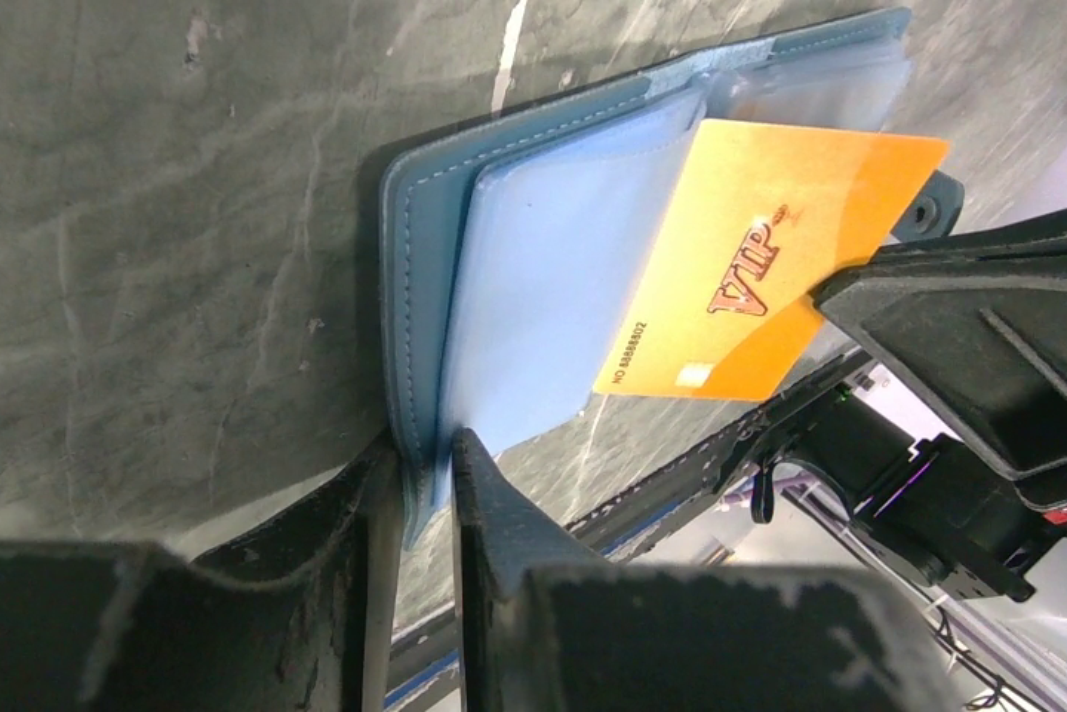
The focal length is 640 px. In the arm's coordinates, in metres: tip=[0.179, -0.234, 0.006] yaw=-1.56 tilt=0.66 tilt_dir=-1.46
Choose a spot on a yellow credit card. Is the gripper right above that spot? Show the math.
Yellow credit card: at (793, 193)
Spot straight below the gripper: (426, 435)
Offset right in the picture ≈ 0.084 m
Offset up in the picture ≈ 0.044 m
Picture right, in the arm's axes = (cos(yaw), sin(yaw)) = (cos(-1.56), sin(-1.56)) = (0.011, -1.000)
Picture up, in the arm's axes = (-sin(yaw), cos(yaw)) = (1.000, 0.011)
Move = offset right × picture right + offset up × picture up = 0.084 × (0.011, -1.000) + 0.044 × (1.000, 0.011) = (0.045, -0.084) m
Target = tip + move = (0.179, -0.234) + (0.045, -0.084) = (0.224, -0.318) m
Length of the move = √(0.045² + (-0.084)²) = 0.095 m
Lined up (within 0.02 m)? 0.095 ≥ 0.02, so no
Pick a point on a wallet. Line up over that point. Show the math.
Wallet: at (522, 203)
Spot straight below the gripper: (426, 435)
Offset right in the picture ≈ 0.018 m
Offset up in the picture ≈ 0.059 m
Picture right, in the arm's axes = (cos(yaw), sin(yaw)) = (cos(-1.56), sin(-1.56)) = (0.011, -1.000)
Picture up, in the arm's axes = (-sin(yaw), cos(yaw)) = (1.000, 0.011)
Move = offset right × picture right + offset up × picture up = 0.018 × (0.011, -1.000) + 0.059 × (1.000, 0.011) = (0.059, -0.017) m
Target = tip + move = (0.179, -0.234) + (0.059, -0.017) = (0.238, -0.251) m
Length of the move = √(0.059² + (-0.017)²) = 0.061 m
Already lined up (within 0.02 m)? 0.061 ≥ 0.02, so no
